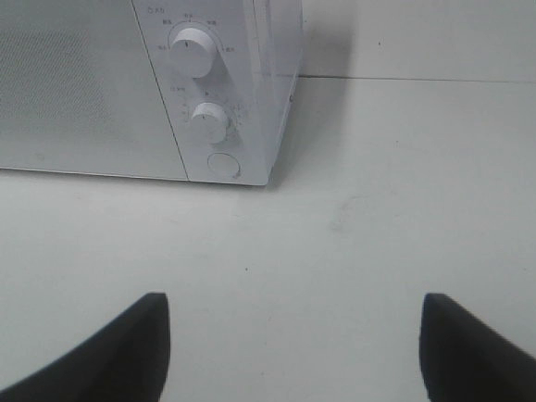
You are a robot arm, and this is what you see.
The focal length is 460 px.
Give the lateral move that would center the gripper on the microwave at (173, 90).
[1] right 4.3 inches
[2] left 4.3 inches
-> 2
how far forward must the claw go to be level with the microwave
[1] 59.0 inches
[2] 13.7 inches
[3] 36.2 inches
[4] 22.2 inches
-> 2
